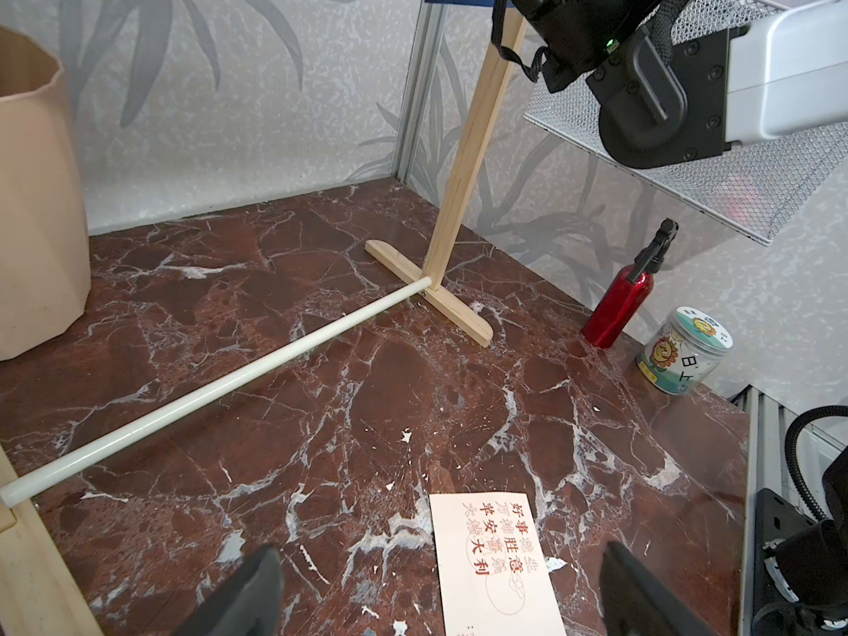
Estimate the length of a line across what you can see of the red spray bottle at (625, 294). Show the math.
Physical size: about 18.7 cm
Edge pixels: (590, 344), (677, 223)
Size in the image = sqrt((677 - 590)^2 + (344 - 223)^2) = 149 px
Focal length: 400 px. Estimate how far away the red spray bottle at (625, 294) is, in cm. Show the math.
Distance from the camera = focal length * physical size / size in the image = 400 * 18.7 / 149 = 50.2 cm
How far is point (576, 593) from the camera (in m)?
0.32
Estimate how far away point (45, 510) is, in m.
0.25
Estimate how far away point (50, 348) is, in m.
0.33
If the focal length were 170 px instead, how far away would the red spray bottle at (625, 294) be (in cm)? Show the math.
Distance from the camera = focal length * physical size / size in the image = 170 * 18.7 / 149 = 21.3 cm
